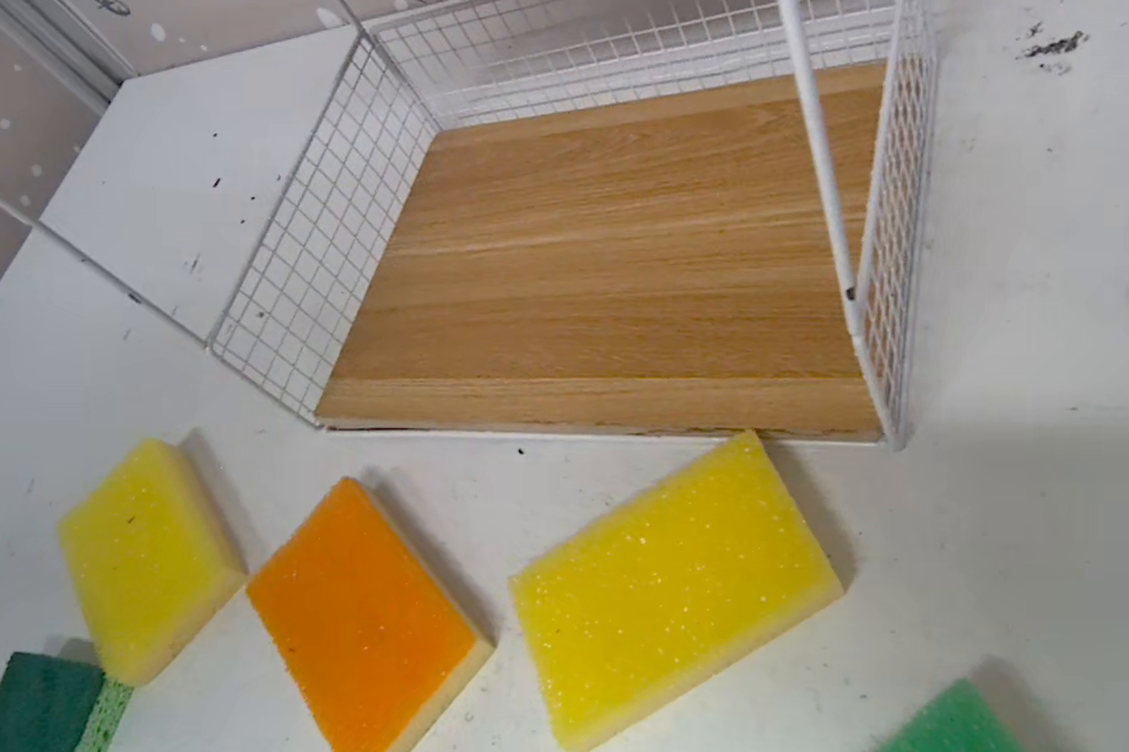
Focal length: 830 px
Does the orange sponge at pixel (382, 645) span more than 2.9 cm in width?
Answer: yep
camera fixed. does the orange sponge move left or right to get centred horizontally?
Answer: right
